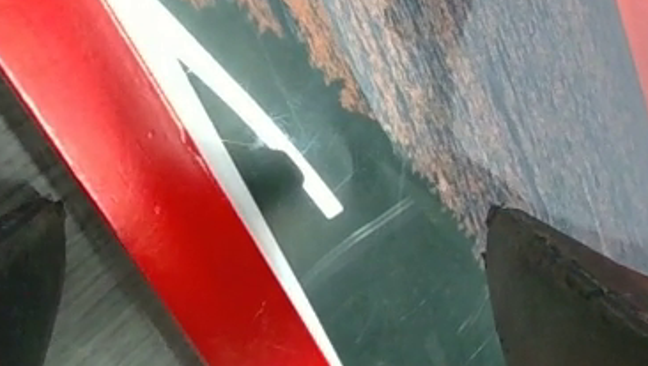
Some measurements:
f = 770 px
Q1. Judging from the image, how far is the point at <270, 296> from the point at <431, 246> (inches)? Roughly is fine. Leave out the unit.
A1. 2

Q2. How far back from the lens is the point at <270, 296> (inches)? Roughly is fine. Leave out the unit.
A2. 7

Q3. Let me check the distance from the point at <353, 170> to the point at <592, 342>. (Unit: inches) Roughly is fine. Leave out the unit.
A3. 4

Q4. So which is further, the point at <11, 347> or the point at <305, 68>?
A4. point at <305, 68>

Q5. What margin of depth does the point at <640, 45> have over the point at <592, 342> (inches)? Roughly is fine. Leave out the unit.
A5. 6

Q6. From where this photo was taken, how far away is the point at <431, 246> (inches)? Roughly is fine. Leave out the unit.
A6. 8

